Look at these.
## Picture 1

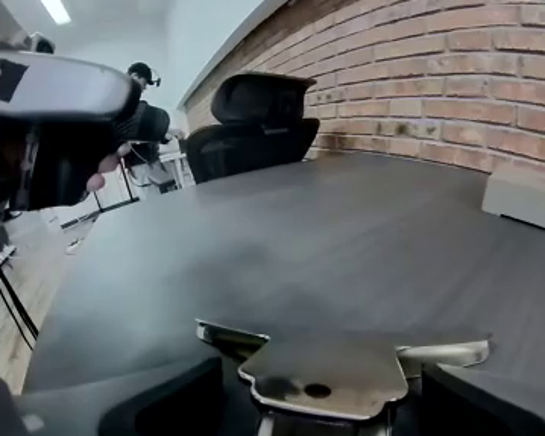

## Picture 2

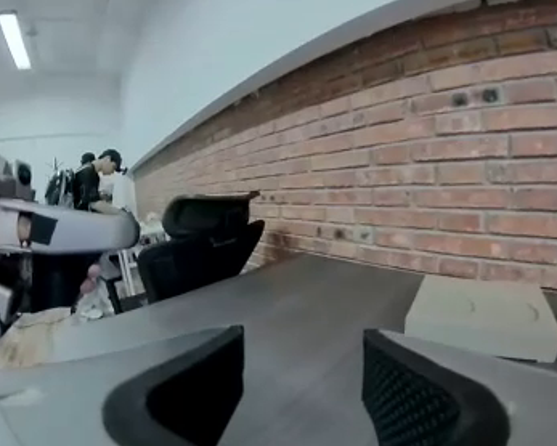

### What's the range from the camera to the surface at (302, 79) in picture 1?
626 millimetres

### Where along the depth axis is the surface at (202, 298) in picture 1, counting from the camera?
175 millimetres

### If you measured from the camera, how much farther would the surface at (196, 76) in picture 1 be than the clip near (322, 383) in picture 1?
1996 millimetres

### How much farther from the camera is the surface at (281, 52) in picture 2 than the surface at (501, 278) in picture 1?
532 millimetres

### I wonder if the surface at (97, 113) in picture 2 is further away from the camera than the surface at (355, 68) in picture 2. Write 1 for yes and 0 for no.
1

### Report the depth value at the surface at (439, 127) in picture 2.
486 millimetres

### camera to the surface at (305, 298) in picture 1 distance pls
154 millimetres

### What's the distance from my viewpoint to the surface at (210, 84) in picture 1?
2162 millimetres

